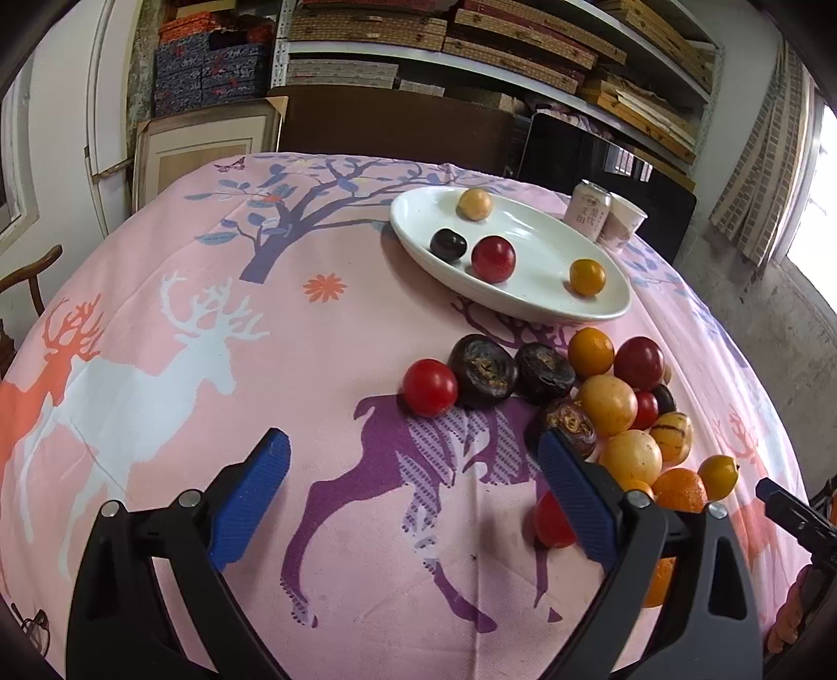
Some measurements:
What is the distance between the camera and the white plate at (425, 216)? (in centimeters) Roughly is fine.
~33 centimeters.

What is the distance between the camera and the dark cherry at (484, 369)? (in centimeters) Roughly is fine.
~18 centimeters.

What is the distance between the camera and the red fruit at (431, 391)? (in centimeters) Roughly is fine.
~16 centimeters.

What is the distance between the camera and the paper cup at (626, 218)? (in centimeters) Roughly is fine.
~40 centimeters.

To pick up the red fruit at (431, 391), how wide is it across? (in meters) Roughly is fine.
~0.03 meters.

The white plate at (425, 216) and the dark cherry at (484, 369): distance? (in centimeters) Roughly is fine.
~22 centimeters.

